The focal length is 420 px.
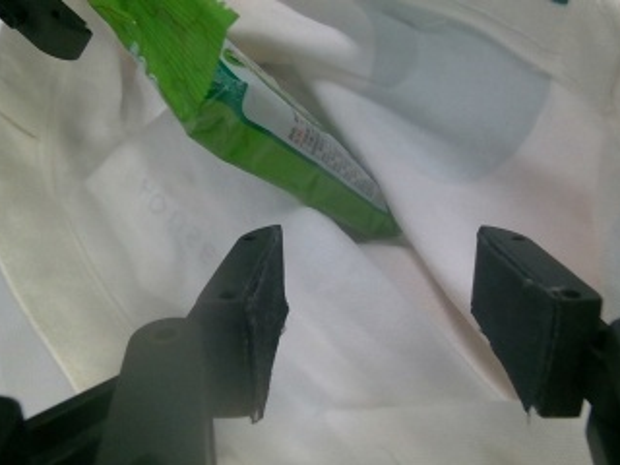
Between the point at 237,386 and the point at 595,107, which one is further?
the point at 595,107

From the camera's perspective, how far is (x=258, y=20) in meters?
0.231

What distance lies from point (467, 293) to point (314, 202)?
69 millimetres

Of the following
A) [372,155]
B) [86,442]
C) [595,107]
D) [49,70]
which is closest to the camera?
[86,442]

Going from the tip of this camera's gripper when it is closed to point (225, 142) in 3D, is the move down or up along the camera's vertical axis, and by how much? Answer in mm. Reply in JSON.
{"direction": "up", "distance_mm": 36}

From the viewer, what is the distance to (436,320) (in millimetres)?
165

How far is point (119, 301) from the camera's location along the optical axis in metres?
0.169

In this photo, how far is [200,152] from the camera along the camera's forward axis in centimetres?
18.0

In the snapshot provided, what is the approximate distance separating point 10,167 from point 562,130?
22.6cm

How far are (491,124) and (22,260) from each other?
0.626ft

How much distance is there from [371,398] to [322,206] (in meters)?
0.075

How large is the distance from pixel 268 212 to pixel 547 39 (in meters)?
0.121

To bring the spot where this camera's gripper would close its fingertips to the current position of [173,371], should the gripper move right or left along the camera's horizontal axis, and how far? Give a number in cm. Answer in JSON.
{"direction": "left", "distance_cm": 3.7}

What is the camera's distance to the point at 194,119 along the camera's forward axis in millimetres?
121

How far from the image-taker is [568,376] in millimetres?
70

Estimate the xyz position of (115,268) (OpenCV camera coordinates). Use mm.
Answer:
(-82, 15, 184)

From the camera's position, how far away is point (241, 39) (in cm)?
23.6

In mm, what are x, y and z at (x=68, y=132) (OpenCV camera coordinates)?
(-122, -51, 222)

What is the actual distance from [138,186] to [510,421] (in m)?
0.179

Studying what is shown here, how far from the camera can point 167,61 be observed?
0.121 m

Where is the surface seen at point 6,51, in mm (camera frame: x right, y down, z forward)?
(-138, -83, 203)

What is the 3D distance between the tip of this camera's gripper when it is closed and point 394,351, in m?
0.050

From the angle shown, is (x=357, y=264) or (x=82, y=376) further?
(x=357, y=264)

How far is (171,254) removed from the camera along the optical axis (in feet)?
0.605

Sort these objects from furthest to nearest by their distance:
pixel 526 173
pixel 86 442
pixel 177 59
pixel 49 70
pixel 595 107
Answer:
pixel 49 70, pixel 526 173, pixel 595 107, pixel 177 59, pixel 86 442

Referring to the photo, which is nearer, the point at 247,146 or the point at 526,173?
the point at 247,146

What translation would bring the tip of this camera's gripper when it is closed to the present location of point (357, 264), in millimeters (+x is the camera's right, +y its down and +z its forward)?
(0, 3, 37)
